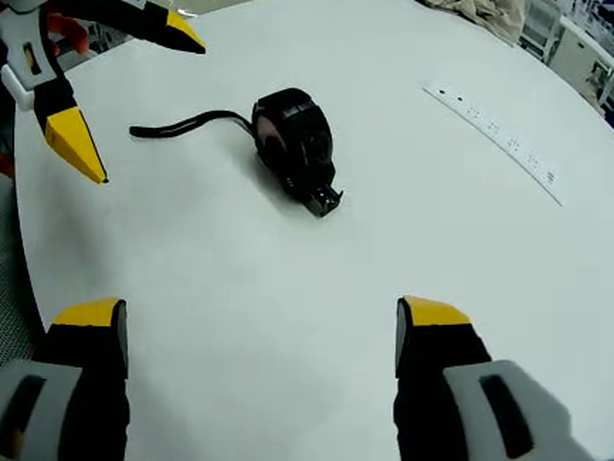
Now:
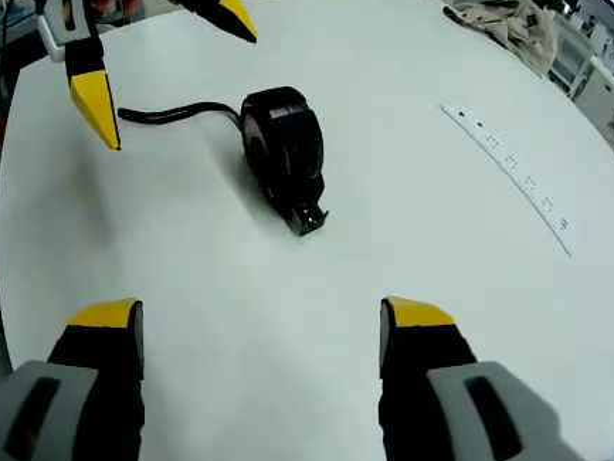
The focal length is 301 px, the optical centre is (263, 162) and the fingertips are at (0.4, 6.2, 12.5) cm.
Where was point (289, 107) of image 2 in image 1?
[299, 105]
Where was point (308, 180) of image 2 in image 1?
[322, 166]
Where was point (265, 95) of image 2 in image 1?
[275, 98]
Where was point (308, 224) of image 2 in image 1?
[326, 205]
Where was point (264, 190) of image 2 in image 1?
[283, 182]
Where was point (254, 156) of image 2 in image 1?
[270, 153]
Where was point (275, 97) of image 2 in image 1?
[285, 98]
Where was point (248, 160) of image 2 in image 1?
[262, 158]
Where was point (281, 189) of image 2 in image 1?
[298, 178]
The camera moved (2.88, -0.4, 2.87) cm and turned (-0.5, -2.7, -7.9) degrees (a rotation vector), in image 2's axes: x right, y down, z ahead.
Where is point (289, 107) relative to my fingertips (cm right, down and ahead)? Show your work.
Same point in image 1: (299, 105)
Lens distortion: small
With the camera's turn undone = (299, 105) rotated by (0.5, 2.7, 7.9) degrees = (321, 108)
Shift in x = 321 - 289 = 32 px
Pixels from centre = 321 - 263 = 58 px
Depth = (focal length × move right - pixels from centre × move ahead) / shift = (301 × 2.88 - 58 × 2.87) / 32 = (866.88 - 166.46) / 32 = 700.42 / 32 = 21.9 cm
Right of the camera = (x - centre x) × depth / focal length = (289 - 263) × 21.9 / 301 = 1.9 cm
Down from the camera = (y - centre y) × depth / focal length = (107 - 162) × 21.9 / 301 = -4.0 cm
Offset = (right, down, depth) - fingertips = (1.9, -4.0, 21.9) - (0.4, 6.2, 12.5) = (1.5, -10.2, 9.4) cm
If I closed now, would that point be between the fingertips? no
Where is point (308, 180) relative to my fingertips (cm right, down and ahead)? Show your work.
Same point in image 1: (322, 166)
Lens distortion: small
With the camera's turn undone = (322, 166) rotated by (0.5, 2.7, 7.9) degrees = (336, 173)
Shift in x = 336 - 308 = 28 px
Pixels from centre = 336 - 263 = 73 px
Depth = (focal length × move right - pixels from centre × move ahead) / shift = (301 × 2.88 - 73 × 2.87) / 28 = (866.88 - 209.51) / 28 = 657.37 / 28 = 23.5 cm
Right of the camera = (x - centre x) × depth / focal length = (308 - 263) × 23.5 / 301 = 3.5 cm
Down from the camera = (y - centre y) × depth / focal length = (180 - 162) × 23.5 / 301 = 1.4 cm
Offset = (right, down, depth) - fingertips = (3.5, 1.4, 23.5) - (0.4, 6.2, 12.5) = (3.1, -4.8, 11.0) cm
If I closed now, would that point be between the fingertips? no
